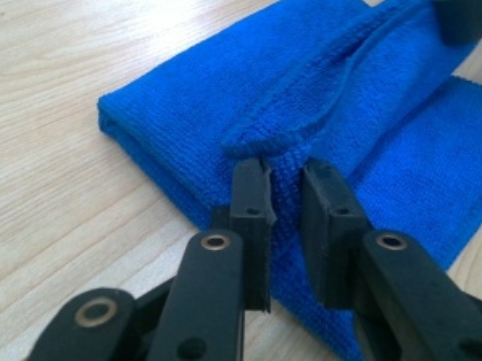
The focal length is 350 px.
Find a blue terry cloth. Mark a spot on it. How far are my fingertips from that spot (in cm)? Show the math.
Where the fingertips would meet: pixel (275, 190), depth ≈ 11.4 cm
Blue terry cloth: pixel (321, 82), depth ≈ 12.4 cm
Ahead = object depth - fingertip depth = 12.4 - 11.4 = 1.0 cm
Right of the fingertips ≈ 1.7 cm
Down from the fingertips ≈ -3.8 cm
Total distance = sqrt(ahead^2 + right^2 + down^2) = sqrt(1.0^2 + 1.7^2 + (-3.8)^2) = 4.3 cm
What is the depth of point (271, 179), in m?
0.10
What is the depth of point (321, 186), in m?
0.09
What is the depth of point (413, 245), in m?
0.07
